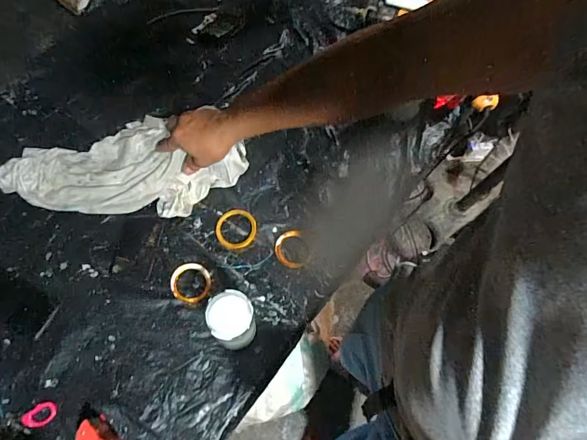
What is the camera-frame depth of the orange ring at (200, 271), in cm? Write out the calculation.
Edges: (169, 283), (212, 283)
True size across the view ≈ 7.5 cm
Size in pixels = 212 − 169 = 43 px
Focal length ≈ 400 px
Distance from the camera = focal length × true size / size in pixels = 400 × 7.5 / 43 = 69.8 cm
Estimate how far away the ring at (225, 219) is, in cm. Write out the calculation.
Edges: (214, 229), (257, 229)
True size across the view ≈ 7.8 cm
Size in pixels = 257 − 214 = 43 px
Distance from the camera = focal length × true size / size in pixels = 400 × 7.8 / 43 = 72.6 cm
